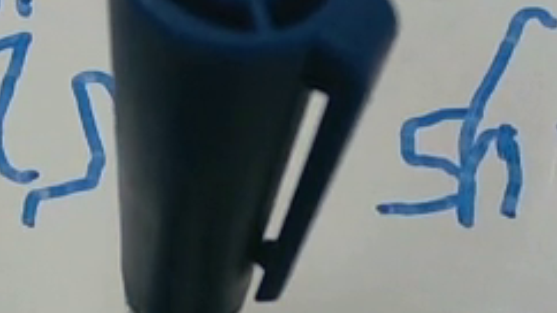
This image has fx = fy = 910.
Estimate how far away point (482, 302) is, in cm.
18.4
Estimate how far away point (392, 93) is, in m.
0.185
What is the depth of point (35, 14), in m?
0.191
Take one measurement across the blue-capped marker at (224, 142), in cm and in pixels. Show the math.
Physical size ≈ 1.5 cm
Endpoints: (119, 148), (351, 136)
Size in the image = √((351 - 119)² + (148 - 136)²) = 232 px
